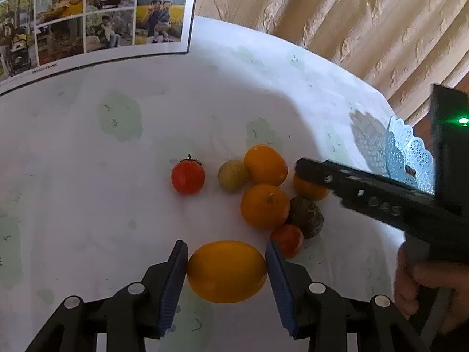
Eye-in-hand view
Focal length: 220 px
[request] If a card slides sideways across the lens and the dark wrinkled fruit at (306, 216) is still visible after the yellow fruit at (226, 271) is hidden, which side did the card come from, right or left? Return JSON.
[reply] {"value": "left"}
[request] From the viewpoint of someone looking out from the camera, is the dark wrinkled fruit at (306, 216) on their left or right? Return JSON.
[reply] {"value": "right"}
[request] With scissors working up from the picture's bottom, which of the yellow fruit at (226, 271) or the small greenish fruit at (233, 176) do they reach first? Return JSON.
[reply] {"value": "the yellow fruit"}
